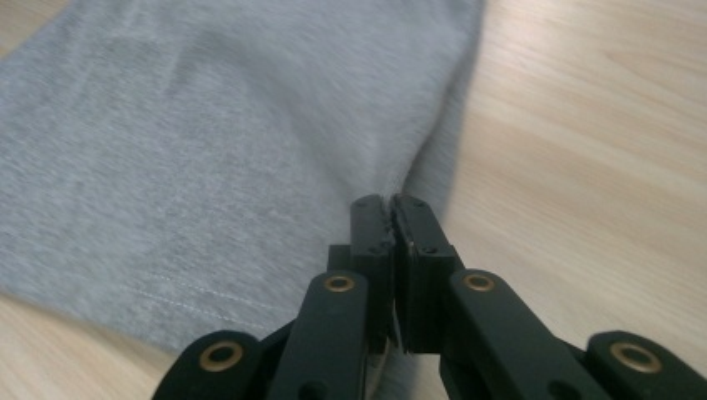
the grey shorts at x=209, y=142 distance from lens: 157 mm
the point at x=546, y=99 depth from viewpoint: 164 mm
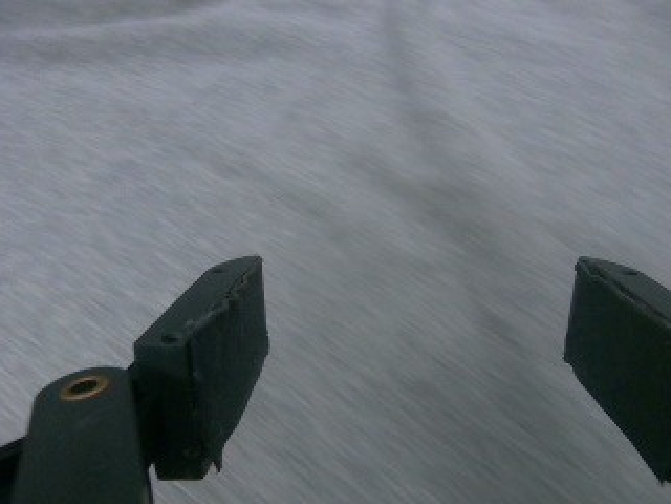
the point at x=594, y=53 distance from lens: 196 mm
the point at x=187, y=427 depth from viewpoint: 67 mm
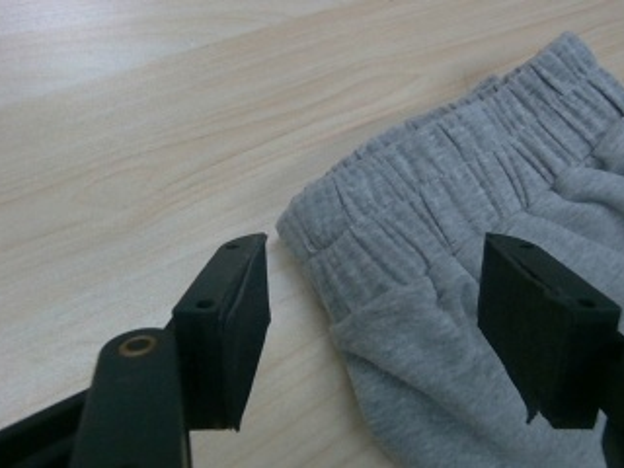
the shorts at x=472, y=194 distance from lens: 173 mm
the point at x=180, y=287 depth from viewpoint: 160 mm
